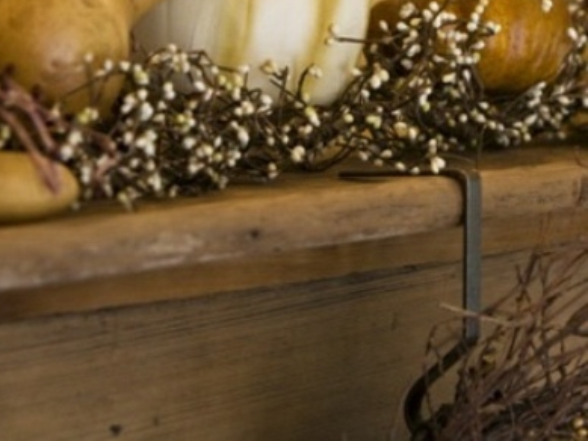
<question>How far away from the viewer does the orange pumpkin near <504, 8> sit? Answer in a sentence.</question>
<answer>The orange pumpkin near <504, 8> has a depth from the camera of 88.0 in.</answer>
